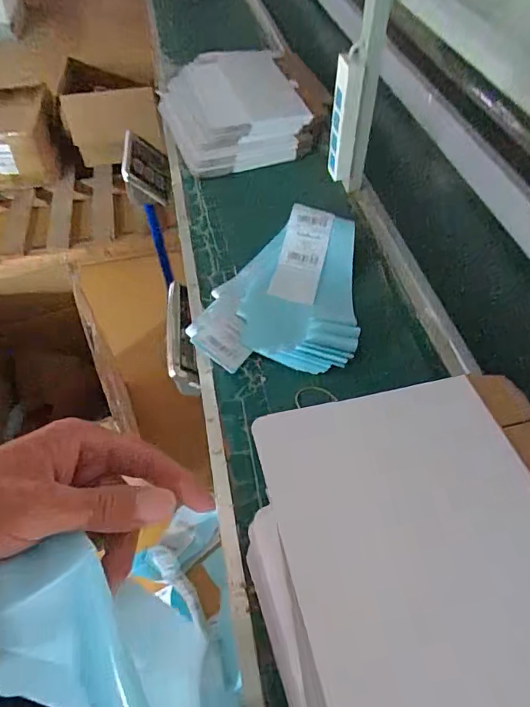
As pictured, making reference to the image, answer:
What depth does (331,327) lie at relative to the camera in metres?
0.744

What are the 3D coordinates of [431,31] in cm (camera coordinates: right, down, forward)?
(29.5, -57.0, 83.0)

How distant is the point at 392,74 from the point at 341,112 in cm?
12.7

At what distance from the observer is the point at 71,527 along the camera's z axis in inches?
9.06

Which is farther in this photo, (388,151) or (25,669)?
(388,151)

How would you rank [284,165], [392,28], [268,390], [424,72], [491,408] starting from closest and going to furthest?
[491,408]
[268,390]
[392,28]
[424,72]
[284,165]

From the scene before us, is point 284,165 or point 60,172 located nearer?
point 284,165

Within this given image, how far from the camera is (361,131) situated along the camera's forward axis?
0.934 m

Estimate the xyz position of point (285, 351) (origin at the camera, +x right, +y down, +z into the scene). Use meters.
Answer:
(0.032, -0.003, 0.723)

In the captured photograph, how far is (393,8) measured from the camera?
76.7 cm

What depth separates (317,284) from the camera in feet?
2.756

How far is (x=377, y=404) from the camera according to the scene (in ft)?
1.694

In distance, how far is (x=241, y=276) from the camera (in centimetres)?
83.2

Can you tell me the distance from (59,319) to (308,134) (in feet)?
2.670

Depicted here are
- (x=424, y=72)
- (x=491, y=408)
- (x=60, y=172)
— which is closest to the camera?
(x=491, y=408)

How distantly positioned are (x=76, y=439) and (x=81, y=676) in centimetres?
12.1

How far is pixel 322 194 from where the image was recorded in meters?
1.032

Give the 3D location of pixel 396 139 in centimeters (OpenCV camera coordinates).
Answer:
(25.8, -42.1, 92.3)

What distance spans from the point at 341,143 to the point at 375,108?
92 mm

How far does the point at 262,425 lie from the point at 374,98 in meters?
0.708

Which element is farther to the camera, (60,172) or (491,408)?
(60,172)

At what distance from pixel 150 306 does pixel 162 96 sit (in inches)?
36.46

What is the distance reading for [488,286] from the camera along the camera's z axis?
0.784 meters
